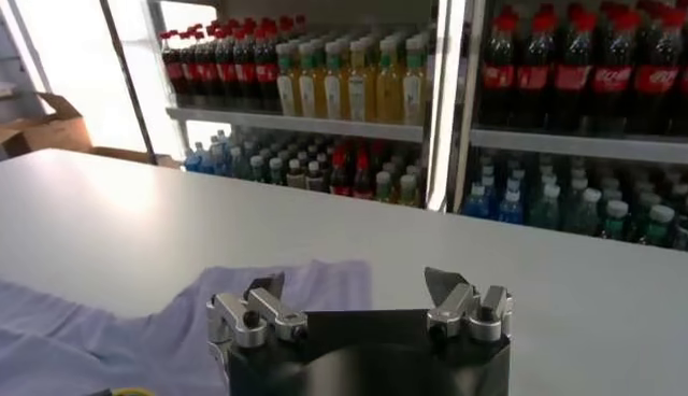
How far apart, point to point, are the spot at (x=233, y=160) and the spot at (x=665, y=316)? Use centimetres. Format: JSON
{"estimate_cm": 115.0}
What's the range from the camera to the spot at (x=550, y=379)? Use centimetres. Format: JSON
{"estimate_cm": 21.5}
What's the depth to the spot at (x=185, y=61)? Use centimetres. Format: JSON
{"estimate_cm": 110.2}
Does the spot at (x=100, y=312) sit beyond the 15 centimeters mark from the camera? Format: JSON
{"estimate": true}
